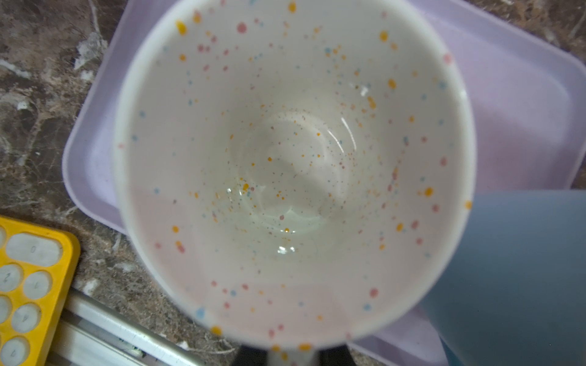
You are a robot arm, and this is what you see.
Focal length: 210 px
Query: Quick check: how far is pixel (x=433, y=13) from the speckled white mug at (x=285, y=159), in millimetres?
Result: 140 millimeters
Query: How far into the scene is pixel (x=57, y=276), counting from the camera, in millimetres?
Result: 137 millimeters
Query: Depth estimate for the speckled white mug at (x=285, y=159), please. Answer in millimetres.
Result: 130 millimeters
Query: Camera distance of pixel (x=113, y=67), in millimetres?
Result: 137 millimeters
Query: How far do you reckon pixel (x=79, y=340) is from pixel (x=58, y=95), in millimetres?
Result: 166 millimeters
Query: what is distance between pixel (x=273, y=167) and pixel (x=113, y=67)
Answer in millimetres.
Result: 125 millimeters
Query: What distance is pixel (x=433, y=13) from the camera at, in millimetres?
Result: 142 millimeters
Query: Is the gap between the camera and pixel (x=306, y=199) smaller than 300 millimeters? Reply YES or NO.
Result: YES
